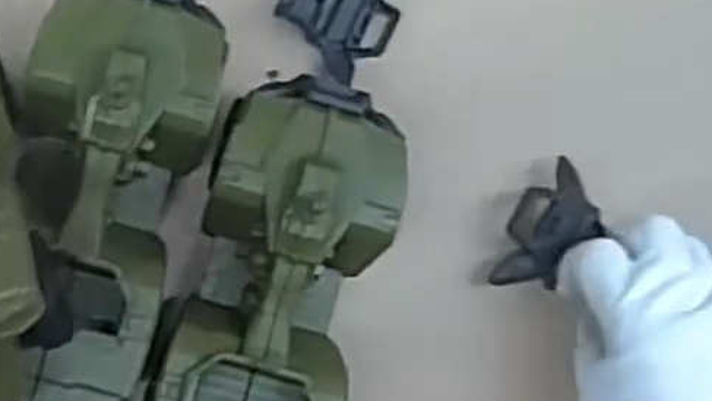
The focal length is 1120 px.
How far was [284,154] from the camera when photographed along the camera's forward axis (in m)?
0.466

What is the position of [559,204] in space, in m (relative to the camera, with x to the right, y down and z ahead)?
(0.095, 0.002, 0.538)

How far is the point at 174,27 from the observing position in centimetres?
46.4

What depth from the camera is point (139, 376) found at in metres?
0.453

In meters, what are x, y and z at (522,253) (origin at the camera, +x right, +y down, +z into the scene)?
(0.077, 0.025, 0.535)

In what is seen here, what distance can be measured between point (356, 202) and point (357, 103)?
4.5 cm

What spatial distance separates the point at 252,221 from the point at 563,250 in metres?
0.151

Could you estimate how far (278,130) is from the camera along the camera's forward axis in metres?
0.470

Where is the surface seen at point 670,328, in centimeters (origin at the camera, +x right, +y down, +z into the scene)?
(13.0, 5.3, 48.0)

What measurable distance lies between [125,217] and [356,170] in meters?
0.106

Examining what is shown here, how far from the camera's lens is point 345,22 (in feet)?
1.779

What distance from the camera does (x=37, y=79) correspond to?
0.451 meters

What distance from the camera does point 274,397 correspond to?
0.484 m

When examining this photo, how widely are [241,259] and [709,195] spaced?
0.268 meters

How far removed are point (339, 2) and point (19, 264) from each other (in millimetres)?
229

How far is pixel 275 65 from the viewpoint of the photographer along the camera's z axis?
53.5 cm

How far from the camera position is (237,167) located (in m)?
0.463

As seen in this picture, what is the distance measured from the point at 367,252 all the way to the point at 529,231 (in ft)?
0.293
